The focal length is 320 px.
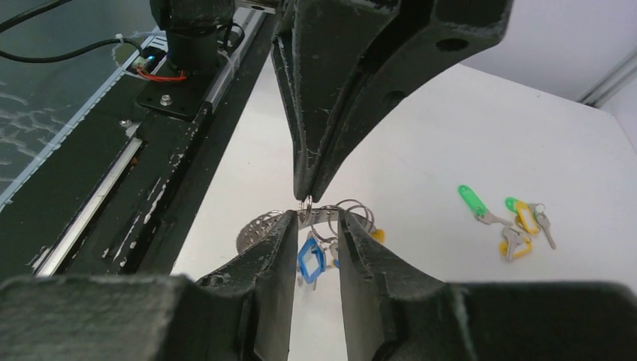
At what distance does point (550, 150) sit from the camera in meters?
0.543

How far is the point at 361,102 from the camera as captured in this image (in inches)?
4.46

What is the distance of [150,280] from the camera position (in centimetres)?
3.4

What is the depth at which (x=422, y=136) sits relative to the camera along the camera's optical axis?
19.11 inches

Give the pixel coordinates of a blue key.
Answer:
(309, 259)

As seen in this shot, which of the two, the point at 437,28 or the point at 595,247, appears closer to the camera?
the point at 437,28

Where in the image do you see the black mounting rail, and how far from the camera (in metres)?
[149,166], 0.349 metres

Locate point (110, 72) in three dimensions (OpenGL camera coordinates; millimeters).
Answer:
(-269, 138, -408)

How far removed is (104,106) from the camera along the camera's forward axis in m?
0.374

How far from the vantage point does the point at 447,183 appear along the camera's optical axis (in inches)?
17.37

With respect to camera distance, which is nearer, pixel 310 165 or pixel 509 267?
pixel 310 165

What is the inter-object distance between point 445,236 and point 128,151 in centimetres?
37.7

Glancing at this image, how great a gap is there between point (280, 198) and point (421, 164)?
20.8 centimetres

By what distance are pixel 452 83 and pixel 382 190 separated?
31.0cm

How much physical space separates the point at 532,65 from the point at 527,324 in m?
0.824

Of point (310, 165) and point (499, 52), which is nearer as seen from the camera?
point (310, 165)

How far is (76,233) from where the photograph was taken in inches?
11.49

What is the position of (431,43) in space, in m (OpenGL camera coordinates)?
(0.029, 0.035, -0.084)

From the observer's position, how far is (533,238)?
421mm
